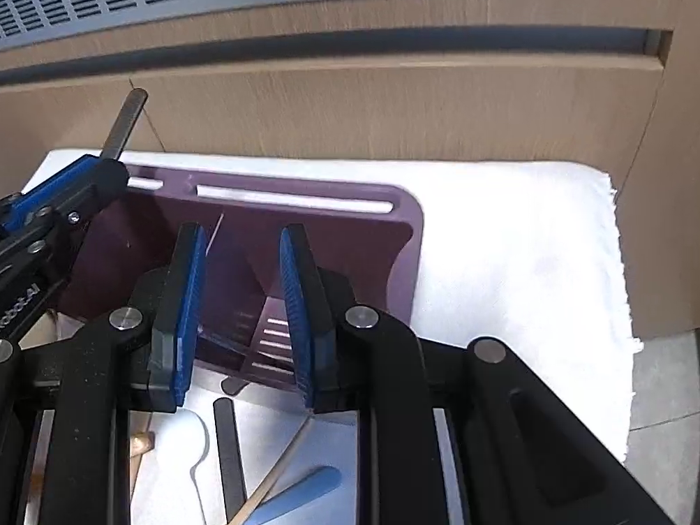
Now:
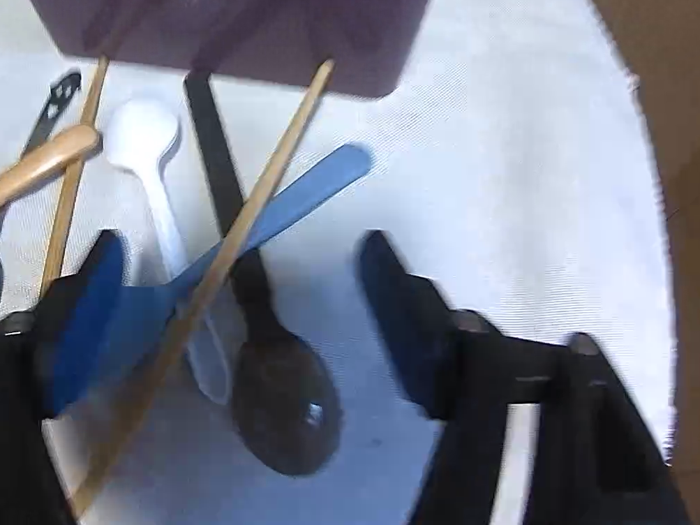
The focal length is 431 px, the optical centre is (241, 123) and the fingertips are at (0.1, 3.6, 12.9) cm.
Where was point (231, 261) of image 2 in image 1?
out of view
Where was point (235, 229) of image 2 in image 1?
[237, 517]
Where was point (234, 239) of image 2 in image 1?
[235, 522]
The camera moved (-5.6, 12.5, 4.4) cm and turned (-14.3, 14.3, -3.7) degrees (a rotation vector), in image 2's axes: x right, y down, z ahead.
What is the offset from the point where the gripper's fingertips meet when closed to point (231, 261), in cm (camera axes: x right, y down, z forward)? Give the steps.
In image 1: out of view, so can't triangulate
Depth ≈ 14.0 cm
Right of the camera = (x − centre x) × depth / focal length = (231 − 241) × 14.0 / 431 = -0.3 cm
Down from the camera = (y − centre y) × depth / focal length = (261 − 123) × 14.0 / 431 = 4.5 cm
Offset = (right, down, depth) − fingertips = (-0.3, 4.5, 14.0) − (0.1, 3.6, 12.9) = (-0.4, 0.9, 1.1) cm
If I closed now, would that point be between the fingertips? maybe
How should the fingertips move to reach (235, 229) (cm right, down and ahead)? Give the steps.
In image 1: (237, 517)
Lens distortion: too large to triangulate
Depth ≈ 14.5 cm
Right of the camera = (x − centre x) × depth / focal length = (235 − 241) × 14.5 / 431 = -0.2 cm
Down from the camera = (y − centre y) × depth / focal length = (229 − 123) × 14.5 / 431 = 3.6 cm
Offset = (right, down, depth) − fingertips = (-0.2, 3.6, 14.5) − (0.1, 3.6, 12.9) = (-0.3, 0.0, 1.6) cm
If I closed now, would that point be between the fingertips? no
